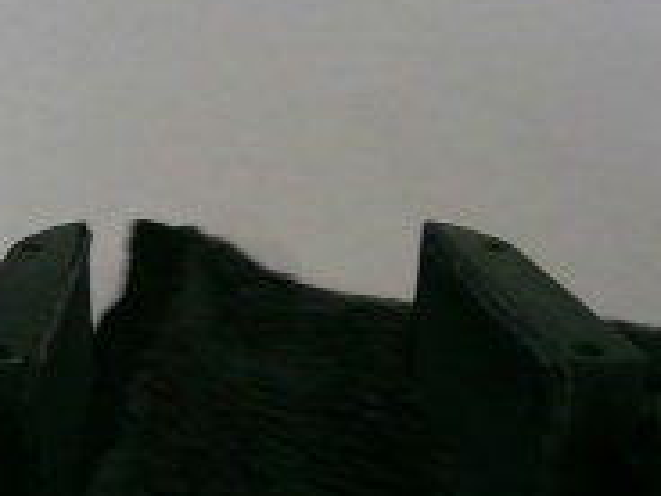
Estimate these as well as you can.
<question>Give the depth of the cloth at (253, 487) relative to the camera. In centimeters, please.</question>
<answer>11.6</answer>
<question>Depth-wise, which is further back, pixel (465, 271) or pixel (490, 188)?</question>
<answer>pixel (490, 188)</answer>
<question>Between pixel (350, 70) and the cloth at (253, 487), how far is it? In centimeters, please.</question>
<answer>11.0</answer>
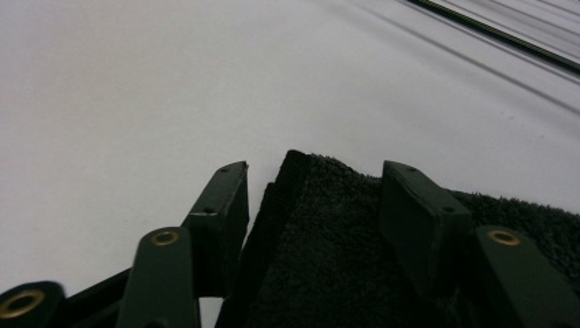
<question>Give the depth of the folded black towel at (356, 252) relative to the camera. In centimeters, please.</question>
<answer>8.9</answer>
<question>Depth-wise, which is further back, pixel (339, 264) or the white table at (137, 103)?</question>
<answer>white table at (137, 103)</answer>
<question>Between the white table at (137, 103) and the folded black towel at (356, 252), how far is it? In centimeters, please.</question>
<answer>13.5</answer>
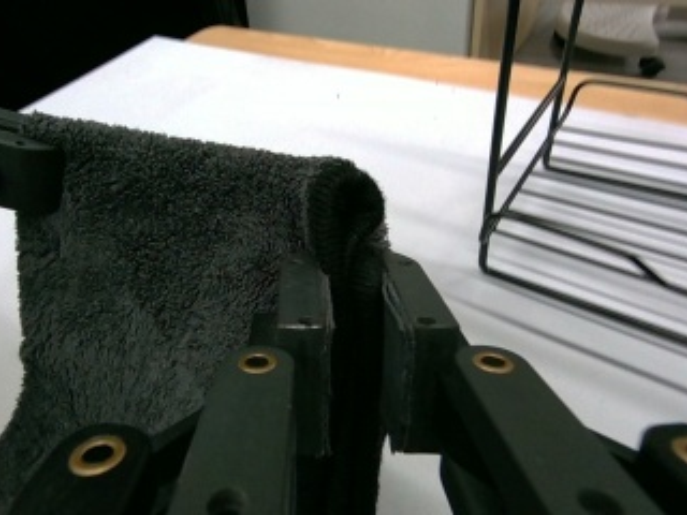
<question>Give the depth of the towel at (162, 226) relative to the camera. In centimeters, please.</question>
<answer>13.5</answer>
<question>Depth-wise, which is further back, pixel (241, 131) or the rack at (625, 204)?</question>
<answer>pixel (241, 131)</answer>
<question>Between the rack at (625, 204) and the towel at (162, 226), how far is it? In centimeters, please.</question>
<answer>27.4</answer>
